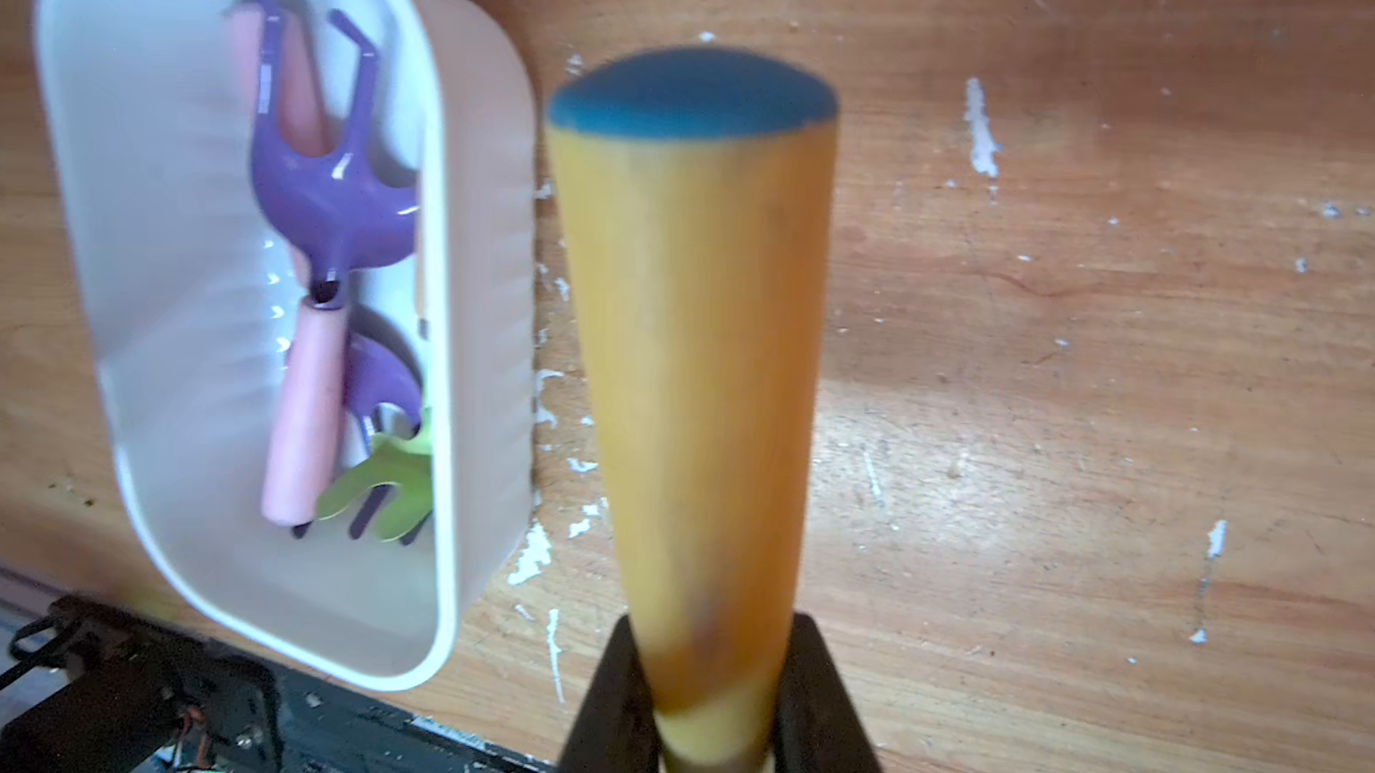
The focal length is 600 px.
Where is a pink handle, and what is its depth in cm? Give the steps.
Pixel: (311, 395)
Edge pixels: (293, 526), (322, 310)
Size in the image = sqrt((322 - 293)^2 + (526 - 310)^2) = 218 px
Actual size: about 9.6 cm
Distance from the camera = focal length * actual size / size in the image = 600 * 9.6 / 218 = 26.4 cm
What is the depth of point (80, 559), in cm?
39.7
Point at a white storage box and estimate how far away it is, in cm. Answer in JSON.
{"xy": [191, 290], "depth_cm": 25.1}
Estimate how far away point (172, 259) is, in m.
0.24
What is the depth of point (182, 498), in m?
0.25
